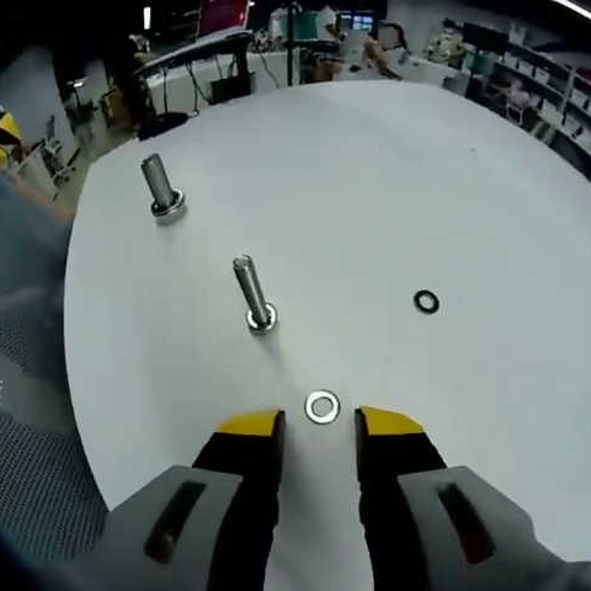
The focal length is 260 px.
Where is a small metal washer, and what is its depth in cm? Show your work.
Position in the image: (321, 394)
Endpoints: (305, 407), (339, 407)
Size in pixels = 339 - 305 = 34 px
True size ~ 1.9 cm
Depth = focal length * true size / size in pixels = 260 * 1.9 / 34 = 14.5 cm
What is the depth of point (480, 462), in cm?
11.1
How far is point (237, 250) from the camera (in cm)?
20.2
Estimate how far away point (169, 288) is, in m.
0.183
